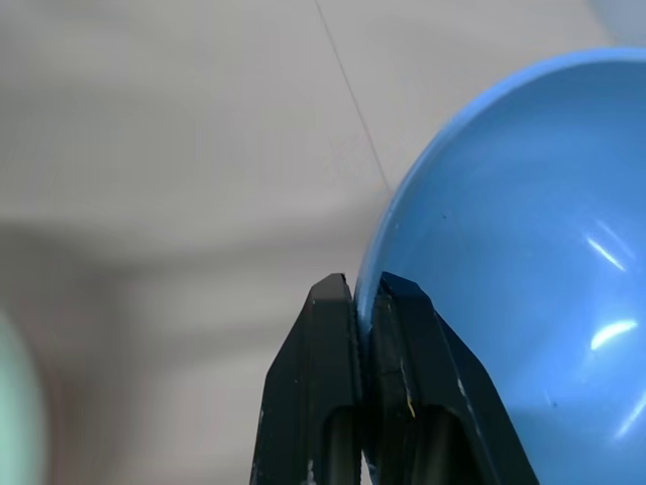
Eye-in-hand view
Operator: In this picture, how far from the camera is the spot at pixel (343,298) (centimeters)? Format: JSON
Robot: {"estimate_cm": 7.4}
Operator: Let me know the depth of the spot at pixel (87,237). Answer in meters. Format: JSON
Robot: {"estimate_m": 0.186}
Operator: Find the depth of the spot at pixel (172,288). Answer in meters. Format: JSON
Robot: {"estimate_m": 0.190}
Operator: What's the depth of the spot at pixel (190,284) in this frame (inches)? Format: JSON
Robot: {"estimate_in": 7.6}
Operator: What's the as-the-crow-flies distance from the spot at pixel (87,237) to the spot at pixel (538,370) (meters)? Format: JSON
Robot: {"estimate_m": 0.193}
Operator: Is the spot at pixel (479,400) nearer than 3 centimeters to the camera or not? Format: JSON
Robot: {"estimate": false}
